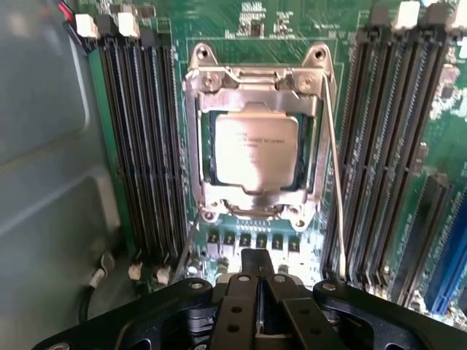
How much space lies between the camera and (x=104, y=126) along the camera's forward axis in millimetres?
168

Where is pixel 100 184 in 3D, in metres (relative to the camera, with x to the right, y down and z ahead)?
(-0.084, 0.004, 0.180)

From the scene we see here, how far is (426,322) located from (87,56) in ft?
0.601

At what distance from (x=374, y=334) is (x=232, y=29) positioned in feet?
0.447

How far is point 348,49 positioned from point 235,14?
0.182ft

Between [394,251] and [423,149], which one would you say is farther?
[394,251]

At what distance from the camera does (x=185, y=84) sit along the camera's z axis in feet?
0.486

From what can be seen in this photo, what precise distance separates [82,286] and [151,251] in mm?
46

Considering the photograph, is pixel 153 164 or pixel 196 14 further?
pixel 153 164

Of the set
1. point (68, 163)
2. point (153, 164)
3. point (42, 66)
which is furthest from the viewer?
point (153, 164)

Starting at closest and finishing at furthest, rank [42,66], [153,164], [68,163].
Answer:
1. [42,66]
2. [68,163]
3. [153,164]

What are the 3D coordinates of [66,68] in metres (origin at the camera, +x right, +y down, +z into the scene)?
(-0.084, -0.055, 0.143)

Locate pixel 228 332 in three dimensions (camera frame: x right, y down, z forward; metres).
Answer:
(-0.001, 0.040, 0.074)

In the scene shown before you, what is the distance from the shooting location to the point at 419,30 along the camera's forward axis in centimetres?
11.3

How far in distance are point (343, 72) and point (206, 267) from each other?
15.2 cm

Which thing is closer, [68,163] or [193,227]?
[68,163]

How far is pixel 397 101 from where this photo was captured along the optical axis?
0.135m

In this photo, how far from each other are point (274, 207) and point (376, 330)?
91mm

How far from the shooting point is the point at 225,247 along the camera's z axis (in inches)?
7.34

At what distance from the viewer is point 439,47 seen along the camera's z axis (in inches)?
4.87

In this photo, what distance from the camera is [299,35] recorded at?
0.133 m

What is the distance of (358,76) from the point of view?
134mm

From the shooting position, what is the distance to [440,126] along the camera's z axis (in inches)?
5.54
